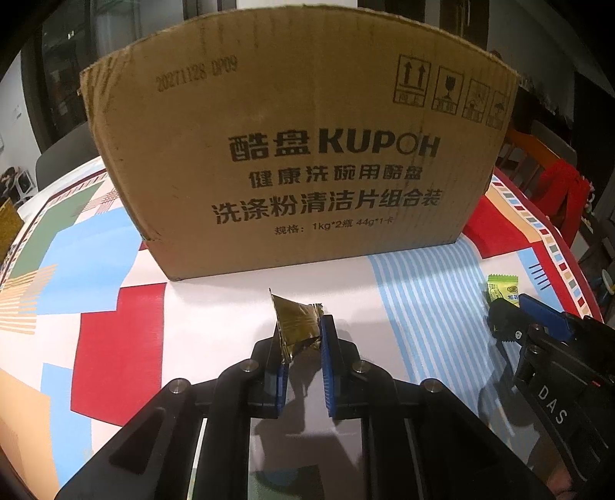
<question>Camera distance of the tall brown cardboard box located at (x=300, y=154) (mm)?</question>
<answer>97 millimetres.</answer>
<question>Any idea how far the gold foil snack packet located at (x=296, y=321) is from the tall brown cardboard box located at (x=300, y=154) (mm)?</question>
<answer>73 millimetres.</answer>
<question>I'm trying to tell which is farther from the camera, the spot at pixel (x=303, y=411) or the spot at pixel (x=240, y=373).</question>
<answer>The spot at pixel (x=303, y=411).</answer>
